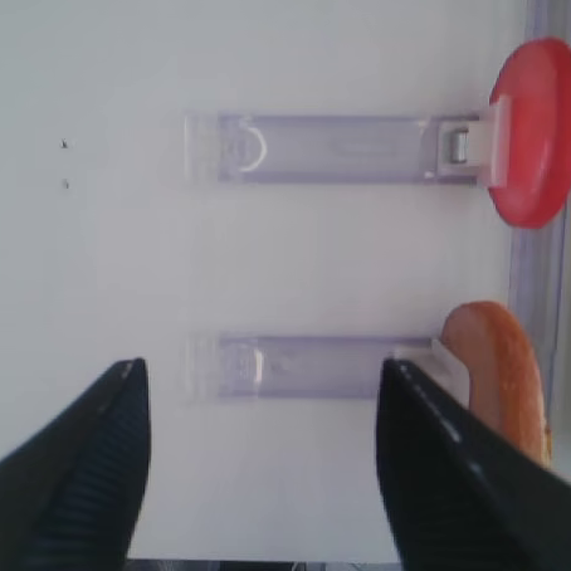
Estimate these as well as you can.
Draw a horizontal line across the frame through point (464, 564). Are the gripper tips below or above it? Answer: above
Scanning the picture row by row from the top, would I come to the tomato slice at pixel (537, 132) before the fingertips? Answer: yes
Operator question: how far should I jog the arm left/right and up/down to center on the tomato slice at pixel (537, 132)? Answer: right 4.2 in, up 0.9 in
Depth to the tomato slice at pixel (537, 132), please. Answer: 9.4 in
